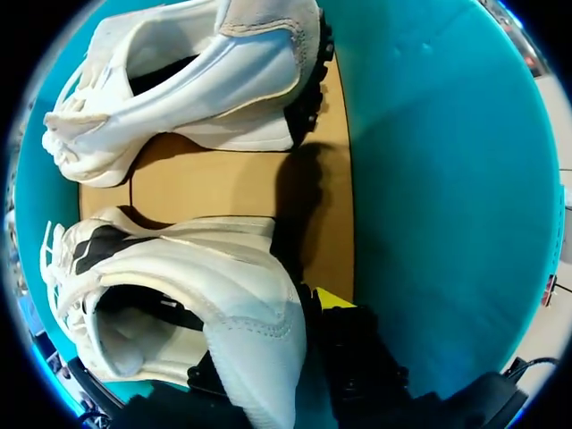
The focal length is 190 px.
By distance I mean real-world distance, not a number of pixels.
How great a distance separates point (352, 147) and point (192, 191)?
13.1 cm

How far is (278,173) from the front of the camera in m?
0.136

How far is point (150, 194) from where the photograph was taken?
0.131m

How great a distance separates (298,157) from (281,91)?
6.6 cm

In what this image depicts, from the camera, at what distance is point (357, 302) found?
145 mm

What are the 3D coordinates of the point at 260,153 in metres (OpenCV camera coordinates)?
(-0.028, -0.050, 0.133)

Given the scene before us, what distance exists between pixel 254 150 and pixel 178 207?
0.262 ft

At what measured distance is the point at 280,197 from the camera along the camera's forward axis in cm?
13.8

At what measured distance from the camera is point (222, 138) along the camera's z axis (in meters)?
0.110

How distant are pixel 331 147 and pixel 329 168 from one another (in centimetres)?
1.6

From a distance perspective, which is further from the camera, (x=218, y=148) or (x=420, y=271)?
(x=218, y=148)

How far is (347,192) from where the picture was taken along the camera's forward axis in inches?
5.50

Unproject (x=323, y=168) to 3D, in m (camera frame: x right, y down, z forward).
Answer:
(0.018, -0.038, 0.137)

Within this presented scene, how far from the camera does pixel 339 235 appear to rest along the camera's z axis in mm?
143

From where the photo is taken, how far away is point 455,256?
4.5cm

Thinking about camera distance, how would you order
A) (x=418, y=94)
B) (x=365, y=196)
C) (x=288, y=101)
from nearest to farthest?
(x=418, y=94)
(x=288, y=101)
(x=365, y=196)

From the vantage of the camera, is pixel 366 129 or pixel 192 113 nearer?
pixel 192 113

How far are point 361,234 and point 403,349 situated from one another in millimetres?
84

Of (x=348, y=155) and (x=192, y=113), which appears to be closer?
(x=192, y=113)

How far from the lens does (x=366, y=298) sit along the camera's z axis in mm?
125

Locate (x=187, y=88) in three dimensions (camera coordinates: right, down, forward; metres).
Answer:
(-0.039, -0.047, 0.046)

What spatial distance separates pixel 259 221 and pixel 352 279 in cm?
9.0

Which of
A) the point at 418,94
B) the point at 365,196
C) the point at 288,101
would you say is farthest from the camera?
the point at 365,196
